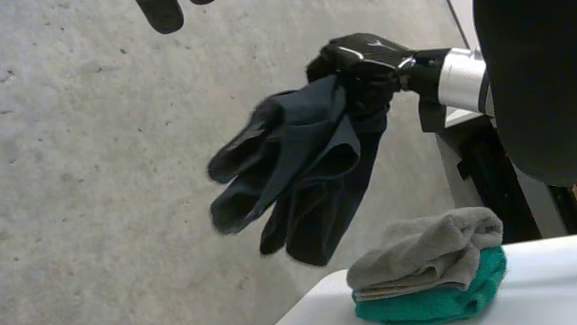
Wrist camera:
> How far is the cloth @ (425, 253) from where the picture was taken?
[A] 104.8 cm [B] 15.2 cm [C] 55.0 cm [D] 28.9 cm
[C] 55.0 cm
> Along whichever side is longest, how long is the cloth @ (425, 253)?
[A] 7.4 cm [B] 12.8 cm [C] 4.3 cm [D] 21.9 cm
[D] 21.9 cm
